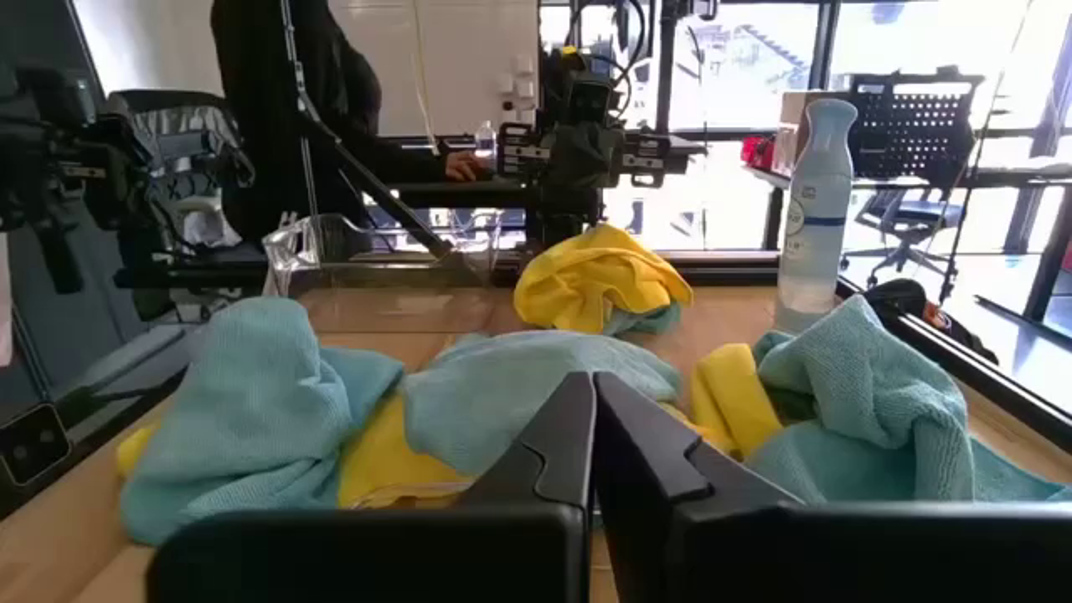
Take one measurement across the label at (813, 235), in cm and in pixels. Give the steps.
True size ≈ 8.5 cm
Edge pixels: (810, 272), (818, 188)
Apparent size = √((818 − 810)² + (272 − 188)²) = 84 px
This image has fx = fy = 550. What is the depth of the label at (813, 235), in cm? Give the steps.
Depth = focal length × true size ÷ apparent size = 550 × 8.5 ÷ 84 = 55.7 cm
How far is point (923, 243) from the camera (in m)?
3.37
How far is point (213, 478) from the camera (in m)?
0.34
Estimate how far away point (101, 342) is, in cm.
236.1
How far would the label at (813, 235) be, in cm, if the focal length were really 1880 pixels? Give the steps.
Depth = focal length × true size ÷ apparent size = 1880 × 8.5 ÷ 84 = 190.2 cm
